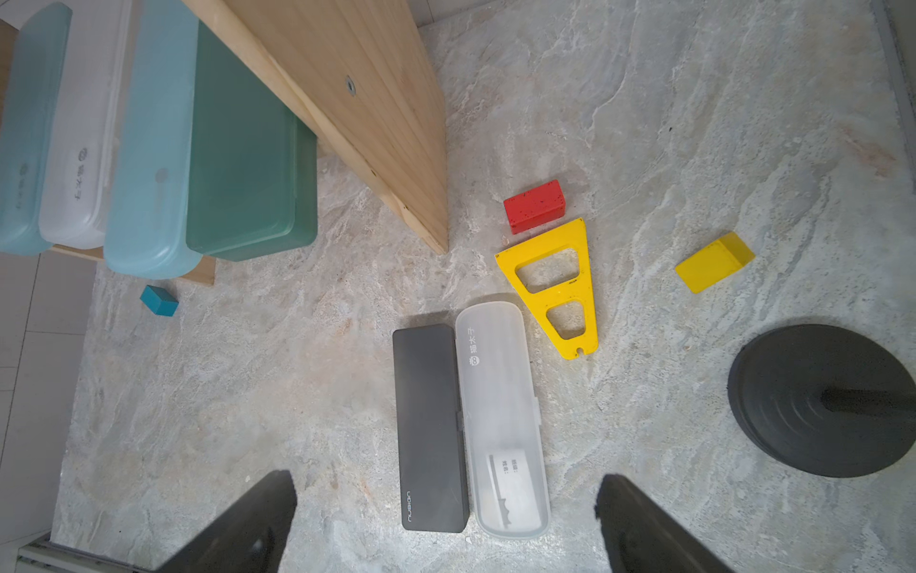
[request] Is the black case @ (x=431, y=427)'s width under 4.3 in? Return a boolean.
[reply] true
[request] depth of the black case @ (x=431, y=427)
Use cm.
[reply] about 34 cm
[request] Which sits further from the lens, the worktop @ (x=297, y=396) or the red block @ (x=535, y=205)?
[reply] the worktop
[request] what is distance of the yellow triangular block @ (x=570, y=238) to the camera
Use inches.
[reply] about 13 in
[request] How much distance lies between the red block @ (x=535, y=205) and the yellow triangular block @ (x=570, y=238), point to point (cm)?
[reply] about 5 cm
